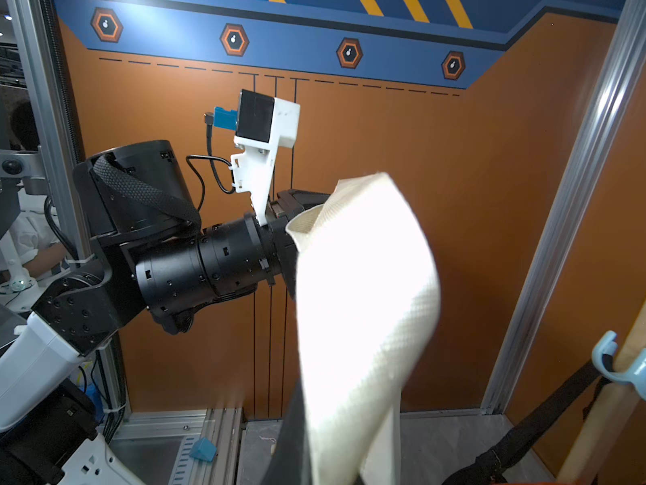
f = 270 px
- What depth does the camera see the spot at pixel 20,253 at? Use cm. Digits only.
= 88.9
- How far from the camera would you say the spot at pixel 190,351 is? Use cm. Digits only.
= 64.0
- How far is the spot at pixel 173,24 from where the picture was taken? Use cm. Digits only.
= 41.7
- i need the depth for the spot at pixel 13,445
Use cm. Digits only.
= 27.8
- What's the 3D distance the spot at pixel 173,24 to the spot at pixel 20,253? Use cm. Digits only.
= 99.5
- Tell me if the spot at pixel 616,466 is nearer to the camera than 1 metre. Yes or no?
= Yes.
